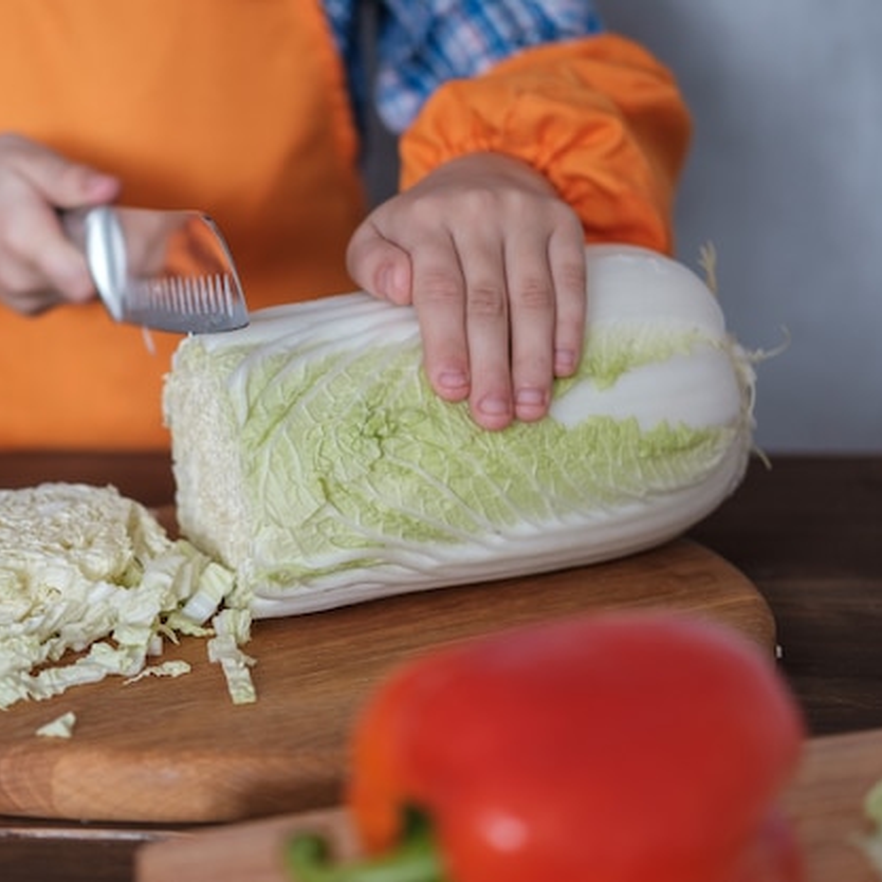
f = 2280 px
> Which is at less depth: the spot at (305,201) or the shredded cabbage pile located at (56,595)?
The shredded cabbage pile located at (56,595).
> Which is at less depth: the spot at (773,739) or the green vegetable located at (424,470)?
The spot at (773,739).
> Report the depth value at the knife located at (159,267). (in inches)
About 37.9 inches.
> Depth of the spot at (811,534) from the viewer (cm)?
About 109.6 centimeters.
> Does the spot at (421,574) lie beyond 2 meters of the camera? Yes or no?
No.
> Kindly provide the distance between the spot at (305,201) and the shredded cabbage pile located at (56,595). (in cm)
About 35.9 centimeters.
